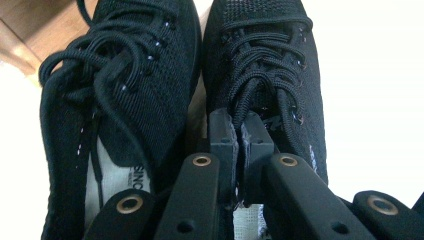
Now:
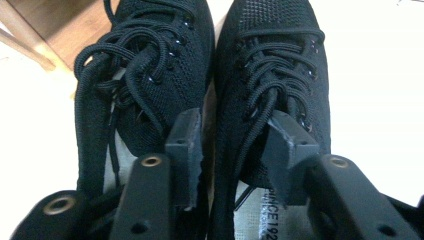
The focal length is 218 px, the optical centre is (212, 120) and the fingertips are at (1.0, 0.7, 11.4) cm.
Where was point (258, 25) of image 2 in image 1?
[243, 15]
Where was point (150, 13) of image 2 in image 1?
[128, 13]
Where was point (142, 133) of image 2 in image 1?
[121, 142]
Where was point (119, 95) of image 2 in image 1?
[95, 103]
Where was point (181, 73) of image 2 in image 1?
[161, 78]
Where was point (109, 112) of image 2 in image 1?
[89, 119]
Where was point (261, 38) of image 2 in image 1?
[247, 29]
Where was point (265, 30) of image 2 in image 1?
[251, 20]
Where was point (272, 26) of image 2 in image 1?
[258, 16]
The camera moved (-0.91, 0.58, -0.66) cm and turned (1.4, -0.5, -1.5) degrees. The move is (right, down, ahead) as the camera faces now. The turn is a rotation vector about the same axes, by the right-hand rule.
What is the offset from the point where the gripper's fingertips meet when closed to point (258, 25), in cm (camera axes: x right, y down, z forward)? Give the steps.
In image 1: (243, 15)
Lens distortion: small
With the camera's turn undone = (243, 15) rotated by (-1.4, 0.5, 1.5) degrees = (247, 22)
Parallax in x = 247 − 258 = -11 px
Pixels from centre = 247 − 212 = 35 px
Depth = (focal length × move right − pixels from centre × move ahead) ÷ parallax = (218 × (-0.91) − 35 × (-0.66)) ÷ (-11) = (-198.38 − (-23.1)) ÷ (-11) = -175.28 ÷ (-11) = 15.9 cm
Right of the camera = (x − centre x) × depth ÷ focal length = (258 − 212) × 15.9 ÷ 218 = 3.4 cm
Down from the camera = (y − centre y) × depth ÷ focal length = (25 − 120) × 15.9 ÷ 218 = -6.9 cm
From the fingertips = (right, down, depth) − fingertips = (3.4, -6.9, 15.9) − (1.0, 0.7, 11.4) = (2.4, -7.6, 4.5) cm
Would closing now pinch that exact spot? no
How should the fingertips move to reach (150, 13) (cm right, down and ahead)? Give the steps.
In image 1: (128, 13)
Lens distortion: small
With the camera's turn undone = (128, 13) rotated by (-1.4, 0.5, 1.5) degrees = (134, 18)
Parallax in x = 134 − 150 = -16 px
Pixels from centre = 134 − 212 = -78 px
Depth = (focal length × move right − pixels from centre × move ahead) ÷ parallax = (218 × (-0.91) − (-78) × (-0.66)) ÷ (-16) = (-198.38 − 51.48) ÷ (-16) = -249.86 ÷ (-16) = 15.6 cm
Right of the camera = (x − centre x) × depth ÷ focal length = (150 − 212) × 15.6 ÷ 218 = -4.4 cm
Down from the camera = (y − centre y) × depth ÷ focal length = (13 − 120) × 15.6 ÷ 218 = -7.7 cm
From the fingertips = (right, down, depth) − fingertips = (-4.4, -7.7, 15.6) − (1.0, 0.7, 11.4) = (-5.4, -8.4, 4.2) cm
Would closing now pinch that exact spot? no
